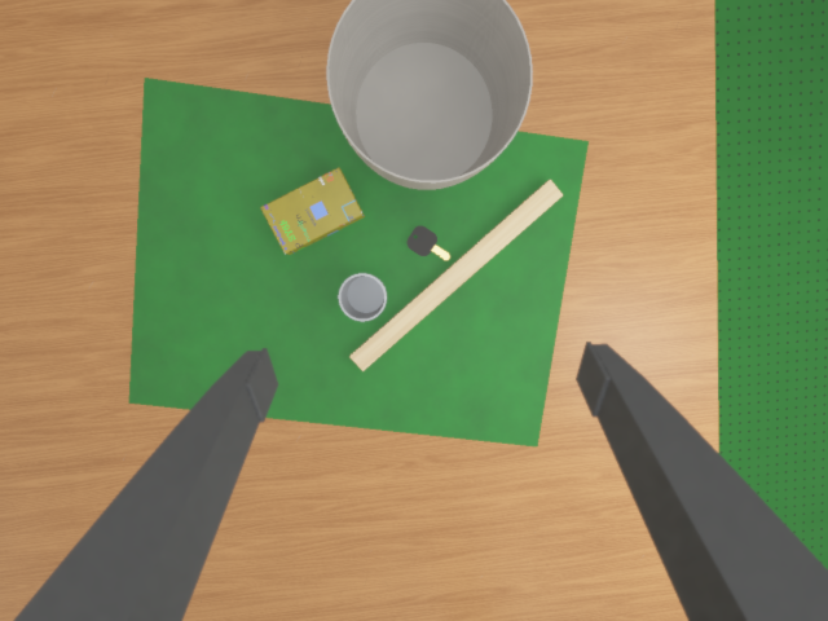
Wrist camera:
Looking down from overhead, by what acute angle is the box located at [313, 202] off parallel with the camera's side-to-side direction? 26°.
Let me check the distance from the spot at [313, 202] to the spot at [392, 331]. 0.15 m.
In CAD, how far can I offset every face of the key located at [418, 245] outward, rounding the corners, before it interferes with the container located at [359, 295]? 0.04 m.
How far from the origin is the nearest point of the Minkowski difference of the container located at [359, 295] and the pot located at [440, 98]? 0.09 m.
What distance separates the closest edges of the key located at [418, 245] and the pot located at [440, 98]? 0.04 m.
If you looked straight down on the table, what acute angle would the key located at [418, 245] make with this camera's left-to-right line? 33°.
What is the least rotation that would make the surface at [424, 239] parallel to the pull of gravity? 89°.
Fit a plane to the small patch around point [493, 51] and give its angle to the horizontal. 80°.
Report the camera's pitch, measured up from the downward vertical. 7°.
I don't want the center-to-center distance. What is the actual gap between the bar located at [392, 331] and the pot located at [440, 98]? 0.06 m.
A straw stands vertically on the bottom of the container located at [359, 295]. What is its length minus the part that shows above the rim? 0.04 m.
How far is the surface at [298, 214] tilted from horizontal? 0°.
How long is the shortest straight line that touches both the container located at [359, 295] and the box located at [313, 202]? 0.05 m.
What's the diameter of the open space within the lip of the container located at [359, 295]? 0.04 m.
